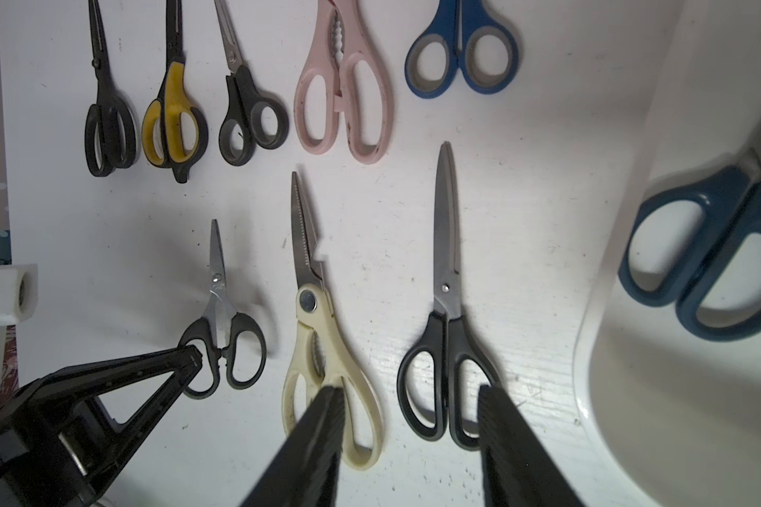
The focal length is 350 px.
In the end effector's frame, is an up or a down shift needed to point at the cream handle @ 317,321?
It's down.

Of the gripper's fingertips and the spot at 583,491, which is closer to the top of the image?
The gripper's fingertips are closer to the top edge than the spot at 583,491.

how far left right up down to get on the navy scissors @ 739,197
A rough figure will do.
Translate 15 centimetres right and 2 centimetres up.

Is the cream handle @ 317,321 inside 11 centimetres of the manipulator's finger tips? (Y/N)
N

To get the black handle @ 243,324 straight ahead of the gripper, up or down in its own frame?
You'd move down.

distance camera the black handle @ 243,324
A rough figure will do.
Estimated at 28 centimetres.

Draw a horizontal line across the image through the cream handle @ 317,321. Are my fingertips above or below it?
The fingertips appear below the cream handle @ 317,321 in the image.

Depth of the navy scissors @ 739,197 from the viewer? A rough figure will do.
That's 15 centimetres.

